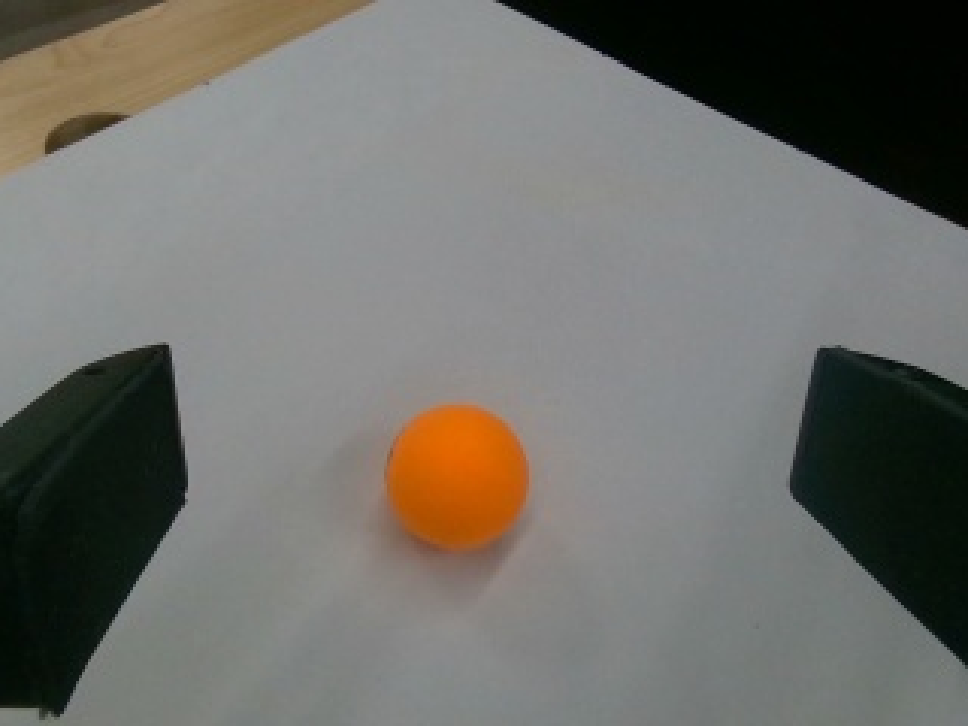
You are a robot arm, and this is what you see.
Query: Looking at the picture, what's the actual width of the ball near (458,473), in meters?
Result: around 0.039 meters
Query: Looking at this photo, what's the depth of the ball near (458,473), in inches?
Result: around 6.8 inches
